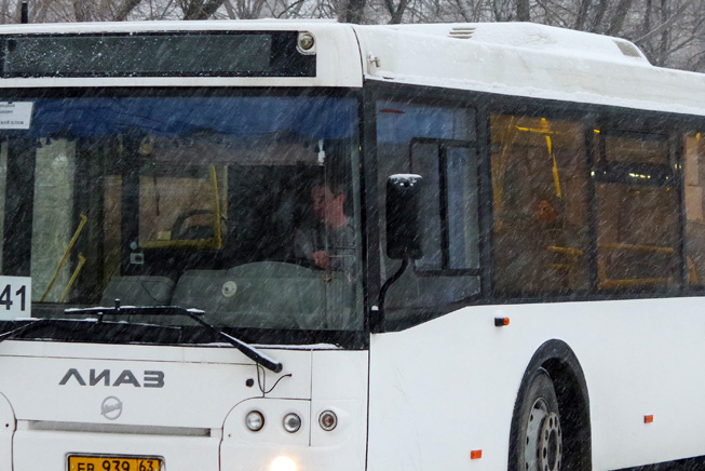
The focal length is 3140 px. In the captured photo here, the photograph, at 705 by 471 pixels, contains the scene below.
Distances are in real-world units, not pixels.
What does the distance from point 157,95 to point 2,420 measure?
71.8 inches

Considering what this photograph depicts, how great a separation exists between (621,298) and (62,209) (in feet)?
15.7

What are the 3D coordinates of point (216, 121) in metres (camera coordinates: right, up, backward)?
(-0.68, 0.57, -15.61)

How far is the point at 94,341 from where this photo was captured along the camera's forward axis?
15.6 m

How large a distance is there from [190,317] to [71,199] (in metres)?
1.11

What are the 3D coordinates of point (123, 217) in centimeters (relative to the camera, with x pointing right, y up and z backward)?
(-114, 9, -1571)

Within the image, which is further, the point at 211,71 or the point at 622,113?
the point at 622,113

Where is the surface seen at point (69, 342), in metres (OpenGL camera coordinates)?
(-1.41, -0.54, -15.75)

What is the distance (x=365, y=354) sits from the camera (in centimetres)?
1524

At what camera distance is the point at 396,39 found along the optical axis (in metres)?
16.2

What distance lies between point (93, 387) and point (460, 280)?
7.37 feet

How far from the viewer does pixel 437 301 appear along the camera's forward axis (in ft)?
53.8

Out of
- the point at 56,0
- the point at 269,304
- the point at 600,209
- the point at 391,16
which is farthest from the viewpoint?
the point at 391,16

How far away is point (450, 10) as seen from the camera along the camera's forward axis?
147 ft

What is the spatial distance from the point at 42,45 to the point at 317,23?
1.66m

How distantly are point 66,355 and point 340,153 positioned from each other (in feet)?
5.69

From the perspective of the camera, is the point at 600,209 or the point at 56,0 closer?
the point at 600,209

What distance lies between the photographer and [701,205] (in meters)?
21.3

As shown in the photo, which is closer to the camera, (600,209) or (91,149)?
(91,149)

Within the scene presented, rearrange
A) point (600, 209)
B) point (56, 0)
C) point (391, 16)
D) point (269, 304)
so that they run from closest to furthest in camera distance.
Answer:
point (269, 304), point (600, 209), point (56, 0), point (391, 16)

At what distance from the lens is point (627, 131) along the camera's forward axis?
1988cm

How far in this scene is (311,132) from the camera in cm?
1543

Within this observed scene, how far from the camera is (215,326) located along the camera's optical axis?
597 inches
